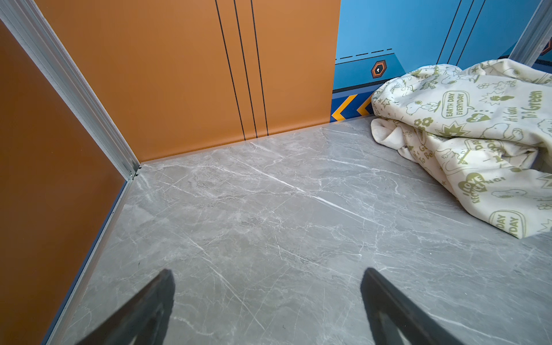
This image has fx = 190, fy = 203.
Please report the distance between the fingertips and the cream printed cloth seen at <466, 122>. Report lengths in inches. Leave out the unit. 16
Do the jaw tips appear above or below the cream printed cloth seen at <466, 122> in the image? below
